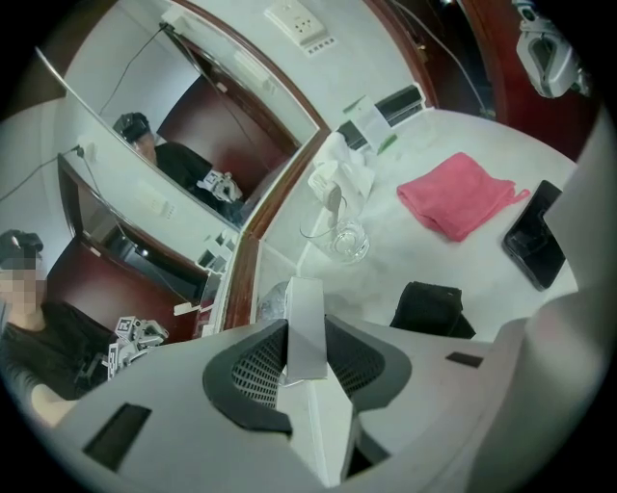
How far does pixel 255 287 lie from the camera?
0.180 m

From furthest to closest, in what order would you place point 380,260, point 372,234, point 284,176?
1. point 284,176
2. point 372,234
3. point 380,260

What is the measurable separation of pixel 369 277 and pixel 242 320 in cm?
17.2

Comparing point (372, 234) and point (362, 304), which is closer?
point (362, 304)

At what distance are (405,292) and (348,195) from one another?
0.603 feet

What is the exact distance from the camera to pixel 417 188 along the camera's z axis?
0.188 metres

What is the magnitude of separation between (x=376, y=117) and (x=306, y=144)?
213 millimetres

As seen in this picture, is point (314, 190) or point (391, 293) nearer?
point (391, 293)

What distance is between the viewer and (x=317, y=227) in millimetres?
307

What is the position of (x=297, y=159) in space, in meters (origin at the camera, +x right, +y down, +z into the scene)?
(-0.015, -0.182, 0.288)

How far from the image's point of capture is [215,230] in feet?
1.764

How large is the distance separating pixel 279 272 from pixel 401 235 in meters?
0.201

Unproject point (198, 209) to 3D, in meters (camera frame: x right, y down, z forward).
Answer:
(-0.397, -0.127, 0.465)

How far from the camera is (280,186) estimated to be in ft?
0.862

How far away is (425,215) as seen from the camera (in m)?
0.162

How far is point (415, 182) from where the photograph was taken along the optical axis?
0.642ft

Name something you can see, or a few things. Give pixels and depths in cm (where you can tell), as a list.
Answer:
- bench (414, 260): 16.4 cm
- clear drinking glass (338, 237)

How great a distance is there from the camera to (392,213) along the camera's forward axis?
0.222 meters
